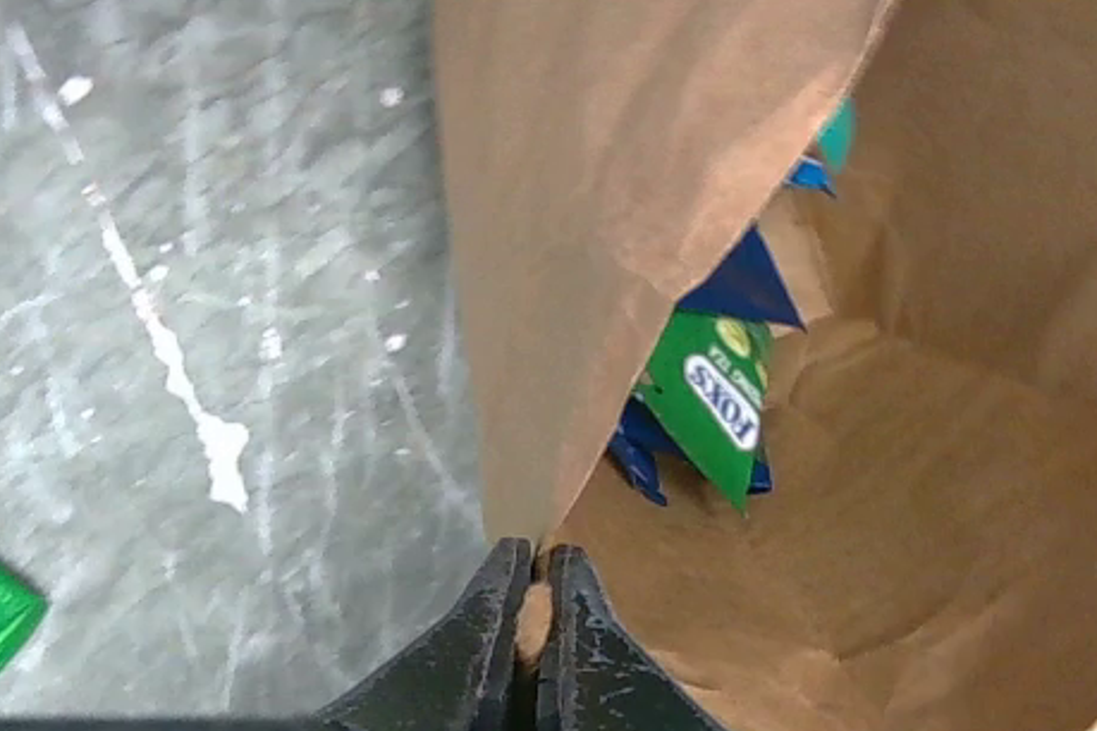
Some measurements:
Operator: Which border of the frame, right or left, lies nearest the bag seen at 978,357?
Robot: right
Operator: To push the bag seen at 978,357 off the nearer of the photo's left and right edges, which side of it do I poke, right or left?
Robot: left
